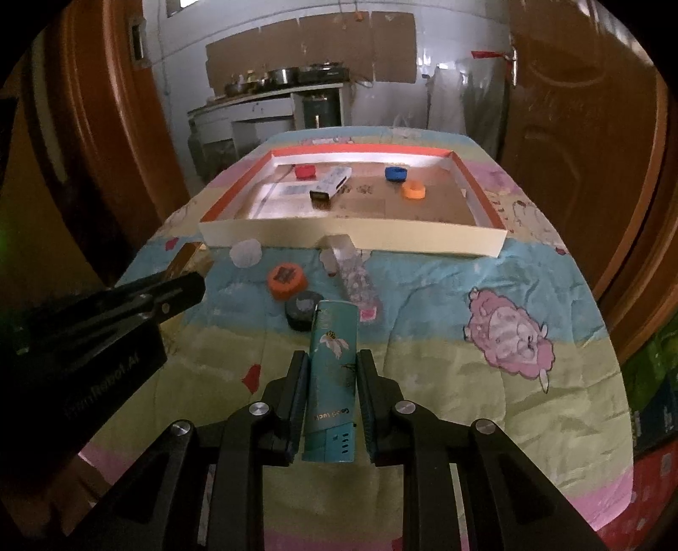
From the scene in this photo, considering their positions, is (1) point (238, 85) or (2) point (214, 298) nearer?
(2) point (214, 298)

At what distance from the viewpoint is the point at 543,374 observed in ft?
0.432

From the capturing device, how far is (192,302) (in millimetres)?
122

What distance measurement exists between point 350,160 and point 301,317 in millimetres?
307

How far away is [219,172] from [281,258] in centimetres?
212.8

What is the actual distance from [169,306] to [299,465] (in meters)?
0.105

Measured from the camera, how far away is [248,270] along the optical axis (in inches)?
8.95

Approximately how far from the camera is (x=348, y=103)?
1.491 meters

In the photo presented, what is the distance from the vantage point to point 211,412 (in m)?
0.140

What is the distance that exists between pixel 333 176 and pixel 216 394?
27.6cm

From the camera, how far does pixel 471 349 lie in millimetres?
154

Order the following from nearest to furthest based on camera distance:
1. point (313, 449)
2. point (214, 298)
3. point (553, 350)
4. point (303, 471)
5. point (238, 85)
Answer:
point (313, 449), point (303, 471), point (553, 350), point (214, 298), point (238, 85)

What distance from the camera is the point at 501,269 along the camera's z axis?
0.659 ft

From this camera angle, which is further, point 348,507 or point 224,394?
point 224,394

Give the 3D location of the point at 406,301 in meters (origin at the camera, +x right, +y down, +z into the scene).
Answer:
(0.053, 0.009, 0.187)

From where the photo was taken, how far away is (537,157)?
0.581 meters

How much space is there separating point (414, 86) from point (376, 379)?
222.5 centimetres

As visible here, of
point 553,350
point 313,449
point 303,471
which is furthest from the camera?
point 553,350

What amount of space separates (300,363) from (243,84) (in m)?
2.050

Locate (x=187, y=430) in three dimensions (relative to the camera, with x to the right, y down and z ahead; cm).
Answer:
(-4.4, 4.2, 6.1)

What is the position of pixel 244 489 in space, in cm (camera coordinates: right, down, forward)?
(-2.1, 4.6, 4.5)

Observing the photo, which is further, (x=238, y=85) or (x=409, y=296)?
(x=238, y=85)

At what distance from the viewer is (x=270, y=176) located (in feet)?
1.223
